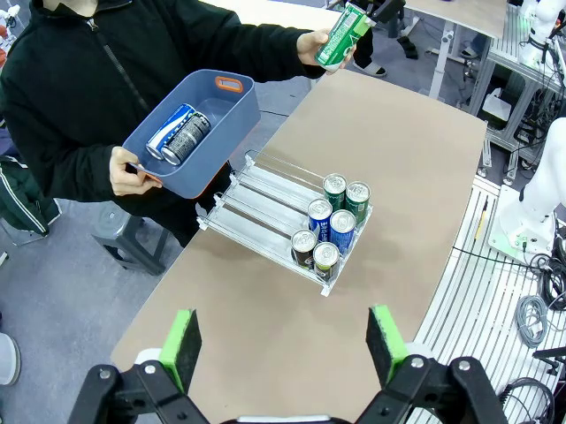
The picture puts the dispenser at column 264, row 190 at a depth of 85.0 centimetres.
From the lens, point column 130, row 176 is about 57.0 centimetres away.
From the look of it, point column 349, row 332 is 65.5 centimetres from the camera.
From where the picture was taken, point column 141, row 227 is about 190.5 centimetres away.
